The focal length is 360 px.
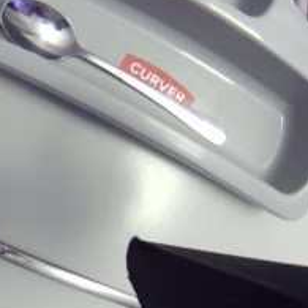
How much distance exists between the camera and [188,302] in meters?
0.078

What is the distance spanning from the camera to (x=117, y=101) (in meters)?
0.158

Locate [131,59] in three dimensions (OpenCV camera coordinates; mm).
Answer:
(-10, -50, 188)

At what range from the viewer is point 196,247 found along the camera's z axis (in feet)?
0.667

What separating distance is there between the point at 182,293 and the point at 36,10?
145 millimetres

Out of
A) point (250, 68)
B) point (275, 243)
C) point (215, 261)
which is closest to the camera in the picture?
point (215, 261)

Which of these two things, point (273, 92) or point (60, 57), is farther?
point (273, 92)

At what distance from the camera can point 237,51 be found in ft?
0.602

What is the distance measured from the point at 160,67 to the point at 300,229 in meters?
0.138

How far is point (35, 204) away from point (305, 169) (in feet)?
0.492

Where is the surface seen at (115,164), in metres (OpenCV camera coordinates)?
(-0.020, 0.006, 0.189)

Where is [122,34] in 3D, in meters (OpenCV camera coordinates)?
(-0.014, -0.064, 0.186)

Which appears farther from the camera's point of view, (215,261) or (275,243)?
(275,243)

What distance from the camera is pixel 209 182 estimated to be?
204 millimetres

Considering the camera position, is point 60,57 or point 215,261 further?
point 60,57

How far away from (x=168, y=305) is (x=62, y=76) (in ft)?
0.348

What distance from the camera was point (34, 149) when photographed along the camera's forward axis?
7.00 inches

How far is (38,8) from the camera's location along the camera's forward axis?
0.162m

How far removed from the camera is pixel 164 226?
198 mm

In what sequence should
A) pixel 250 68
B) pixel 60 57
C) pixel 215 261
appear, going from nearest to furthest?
pixel 215 261 < pixel 60 57 < pixel 250 68

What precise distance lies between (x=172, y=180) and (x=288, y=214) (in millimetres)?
67

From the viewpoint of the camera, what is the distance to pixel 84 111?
0.605ft

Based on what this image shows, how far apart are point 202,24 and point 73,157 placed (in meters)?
0.096
